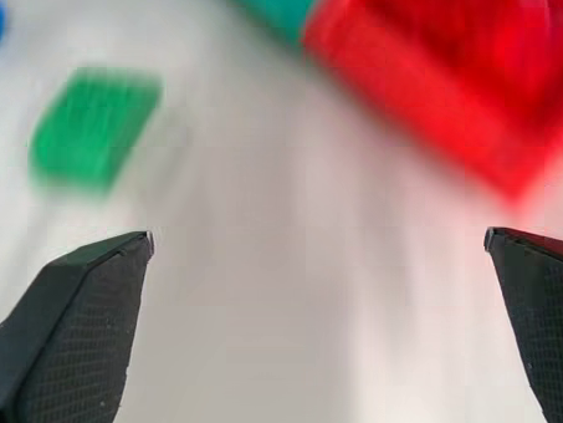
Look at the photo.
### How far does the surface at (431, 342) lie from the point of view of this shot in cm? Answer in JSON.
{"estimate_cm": 16.7}

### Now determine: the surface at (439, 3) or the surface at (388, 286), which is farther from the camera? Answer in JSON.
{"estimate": "surface at (439, 3)"}

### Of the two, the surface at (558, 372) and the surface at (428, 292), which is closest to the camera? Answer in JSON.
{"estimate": "surface at (558, 372)"}

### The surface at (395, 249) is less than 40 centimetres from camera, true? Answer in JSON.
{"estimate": true}

